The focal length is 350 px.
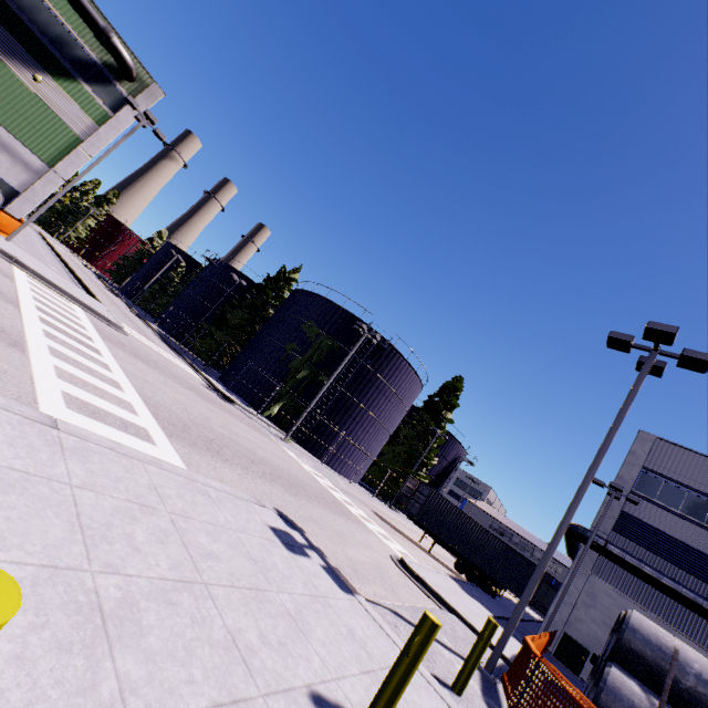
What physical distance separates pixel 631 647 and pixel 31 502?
15947 mm

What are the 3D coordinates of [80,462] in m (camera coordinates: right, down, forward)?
(-3.30, 1.31, 4.27)

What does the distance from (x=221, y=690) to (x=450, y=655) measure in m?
7.25

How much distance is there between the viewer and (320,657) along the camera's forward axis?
406 cm

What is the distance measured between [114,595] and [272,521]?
15.0 feet

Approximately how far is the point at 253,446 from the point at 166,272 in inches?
2225

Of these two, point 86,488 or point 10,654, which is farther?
point 86,488

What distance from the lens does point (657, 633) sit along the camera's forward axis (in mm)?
11148

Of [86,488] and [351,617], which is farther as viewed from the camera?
[351,617]

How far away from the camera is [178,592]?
3418 millimetres

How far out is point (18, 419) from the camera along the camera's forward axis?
419 cm

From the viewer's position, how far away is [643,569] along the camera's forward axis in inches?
771

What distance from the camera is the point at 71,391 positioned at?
6891 mm

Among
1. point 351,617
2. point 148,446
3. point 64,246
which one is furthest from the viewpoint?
point 64,246

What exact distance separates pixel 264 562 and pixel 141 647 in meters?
2.84

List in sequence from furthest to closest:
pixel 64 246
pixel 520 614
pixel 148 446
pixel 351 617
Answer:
pixel 64 246, pixel 520 614, pixel 148 446, pixel 351 617

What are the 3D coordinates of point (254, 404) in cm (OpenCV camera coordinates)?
(-861, 438, 3080)

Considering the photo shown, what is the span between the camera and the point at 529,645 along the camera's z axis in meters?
7.80

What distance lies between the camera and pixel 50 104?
77.4ft

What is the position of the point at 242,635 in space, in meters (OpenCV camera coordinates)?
(-1.10, 2.78, 3.49)

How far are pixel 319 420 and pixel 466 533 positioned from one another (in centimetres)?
1416

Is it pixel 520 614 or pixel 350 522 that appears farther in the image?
pixel 350 522

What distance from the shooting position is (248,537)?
5.69 meters
